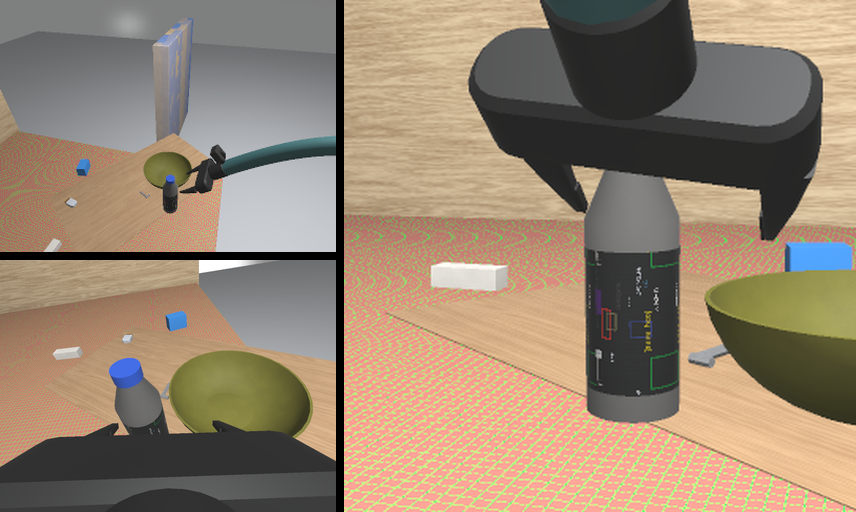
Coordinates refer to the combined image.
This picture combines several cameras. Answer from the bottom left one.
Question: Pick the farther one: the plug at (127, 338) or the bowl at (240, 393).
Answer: the plug

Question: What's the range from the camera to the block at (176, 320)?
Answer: 20.3 inches

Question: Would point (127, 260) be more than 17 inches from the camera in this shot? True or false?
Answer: true

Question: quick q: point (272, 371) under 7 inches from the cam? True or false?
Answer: false

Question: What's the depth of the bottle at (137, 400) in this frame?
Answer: 6.4 inches

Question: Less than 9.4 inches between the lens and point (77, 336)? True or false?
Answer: false

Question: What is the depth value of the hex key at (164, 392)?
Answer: 13.0 inches

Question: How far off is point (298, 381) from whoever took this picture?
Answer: 9.5 inches

